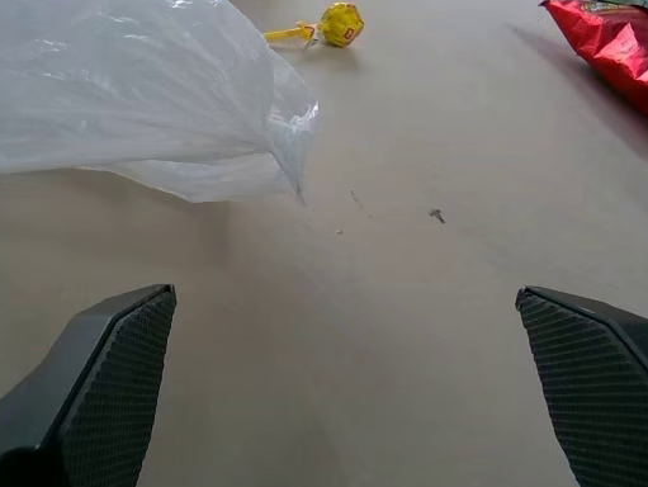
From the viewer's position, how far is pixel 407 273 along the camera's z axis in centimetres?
18.3

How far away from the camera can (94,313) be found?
7.7cm

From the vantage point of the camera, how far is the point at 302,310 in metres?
0.156

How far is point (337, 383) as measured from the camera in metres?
0.140

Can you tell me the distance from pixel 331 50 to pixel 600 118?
0.622 ft

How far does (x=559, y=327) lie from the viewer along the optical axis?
0.302ft

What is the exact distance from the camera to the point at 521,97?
0.333 m

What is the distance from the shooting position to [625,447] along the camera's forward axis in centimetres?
6.9

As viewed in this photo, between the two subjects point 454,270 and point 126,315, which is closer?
point 126,315

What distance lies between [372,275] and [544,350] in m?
0.083

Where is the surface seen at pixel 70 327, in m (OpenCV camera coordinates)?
(-0.038, 0.013, 0.072)

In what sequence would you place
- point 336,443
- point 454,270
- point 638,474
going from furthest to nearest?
point 454,270
point 336,443
point 638,474

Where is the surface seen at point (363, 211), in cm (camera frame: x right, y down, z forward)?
(1.5, -1.3, 20.1)

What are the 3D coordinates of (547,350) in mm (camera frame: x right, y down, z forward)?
(43, 21, 97)

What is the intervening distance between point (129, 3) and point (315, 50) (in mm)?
181

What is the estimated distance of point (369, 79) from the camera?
28.4 cm

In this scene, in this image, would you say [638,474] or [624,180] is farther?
[624,180]

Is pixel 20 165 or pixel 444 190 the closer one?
pixel 20 165

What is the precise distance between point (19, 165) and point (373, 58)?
0.225 m

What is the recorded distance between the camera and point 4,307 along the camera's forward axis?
127 mm

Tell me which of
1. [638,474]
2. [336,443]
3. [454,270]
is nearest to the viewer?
[638,474]

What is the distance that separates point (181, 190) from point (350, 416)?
0.280 ft

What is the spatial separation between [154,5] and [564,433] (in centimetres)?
13.3
